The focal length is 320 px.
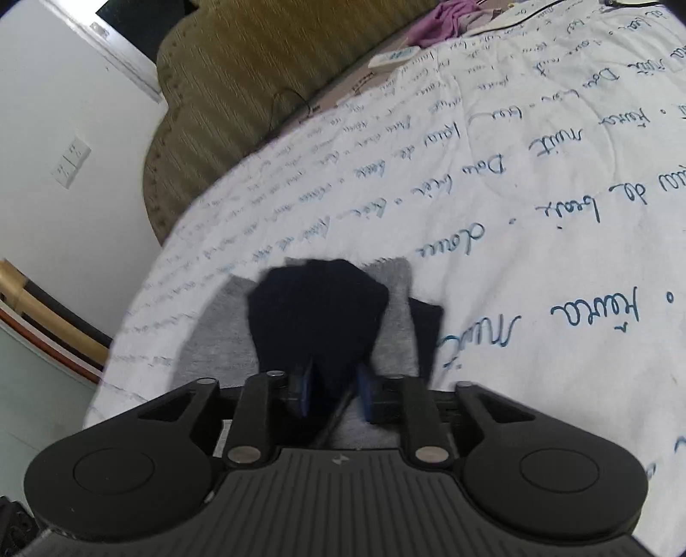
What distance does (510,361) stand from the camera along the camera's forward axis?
119mm

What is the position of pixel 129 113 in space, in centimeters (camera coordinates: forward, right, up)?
(76.8, -69.5, 57.5)

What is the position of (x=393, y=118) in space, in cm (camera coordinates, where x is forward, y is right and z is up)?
(32.9, 6.2, 19.5)

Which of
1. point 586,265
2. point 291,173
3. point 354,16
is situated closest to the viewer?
point 586,265

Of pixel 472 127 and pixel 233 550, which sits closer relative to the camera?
pixel 233 550

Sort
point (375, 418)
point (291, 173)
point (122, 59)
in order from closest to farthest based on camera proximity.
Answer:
1. point (375, 418)
2. point (291, 173)
3. point (122, 59)

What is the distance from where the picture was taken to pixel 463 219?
18.3 cm

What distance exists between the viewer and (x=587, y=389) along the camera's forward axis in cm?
8.9

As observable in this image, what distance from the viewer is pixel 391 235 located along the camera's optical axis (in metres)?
0.220

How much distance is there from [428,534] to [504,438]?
0.032 m

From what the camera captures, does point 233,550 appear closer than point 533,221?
Yes

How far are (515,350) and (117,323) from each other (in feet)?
4.246

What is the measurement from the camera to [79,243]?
85.0 centimetres

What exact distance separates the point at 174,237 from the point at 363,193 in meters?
0.643

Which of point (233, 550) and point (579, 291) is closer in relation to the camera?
point (233, 550)

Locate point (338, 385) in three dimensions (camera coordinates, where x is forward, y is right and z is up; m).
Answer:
(0.130, -0.001, -0.041)

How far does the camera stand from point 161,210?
916 mm

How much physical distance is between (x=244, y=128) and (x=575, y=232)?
1016 mm

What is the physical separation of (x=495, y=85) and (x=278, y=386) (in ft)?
1.041

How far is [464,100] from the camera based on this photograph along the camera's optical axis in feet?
0.842

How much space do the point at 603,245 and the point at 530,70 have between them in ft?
0.749

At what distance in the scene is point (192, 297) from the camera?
1.386ft

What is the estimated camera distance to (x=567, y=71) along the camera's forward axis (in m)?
0.179
